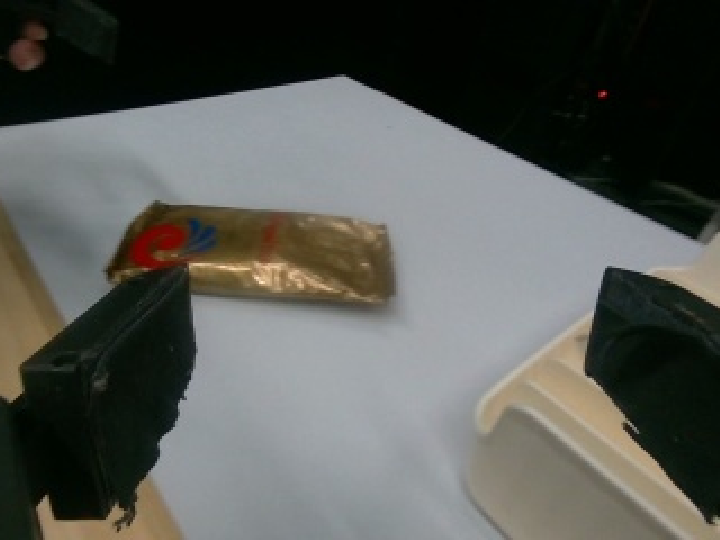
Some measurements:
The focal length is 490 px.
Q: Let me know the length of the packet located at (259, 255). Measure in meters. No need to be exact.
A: About 0.20 meters.
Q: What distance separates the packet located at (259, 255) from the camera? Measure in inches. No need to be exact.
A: About 13 inches.
